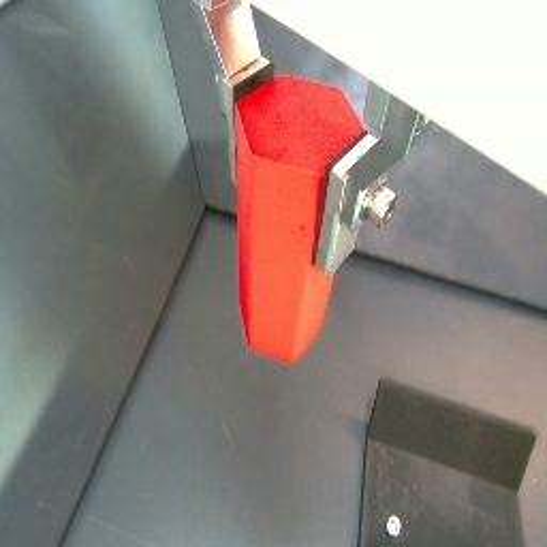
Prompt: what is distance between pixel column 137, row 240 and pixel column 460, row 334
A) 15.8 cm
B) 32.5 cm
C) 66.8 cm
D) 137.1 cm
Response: B

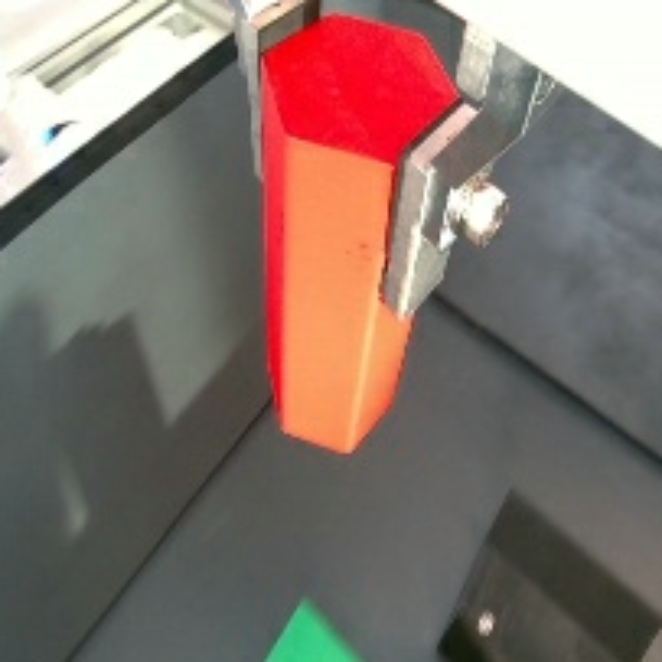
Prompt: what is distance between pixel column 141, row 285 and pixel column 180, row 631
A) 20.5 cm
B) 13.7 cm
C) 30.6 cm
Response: A

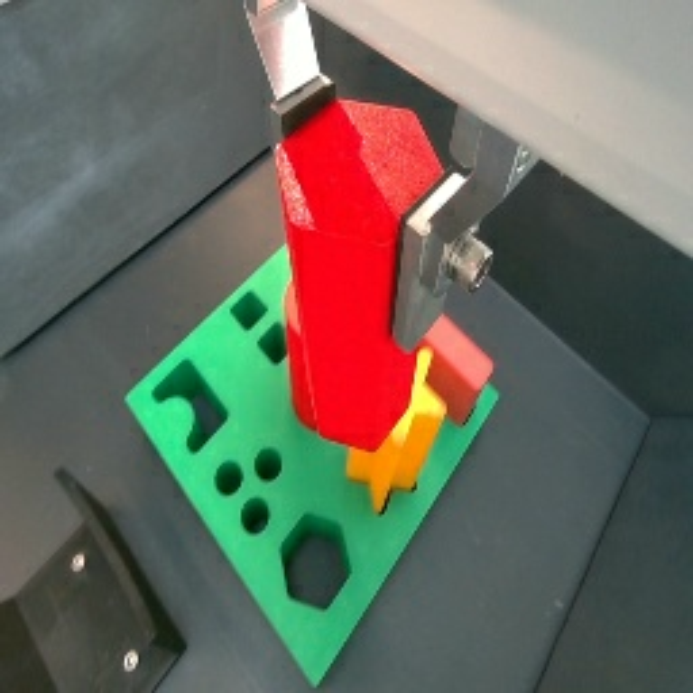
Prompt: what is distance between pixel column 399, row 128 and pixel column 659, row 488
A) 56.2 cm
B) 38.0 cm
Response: B

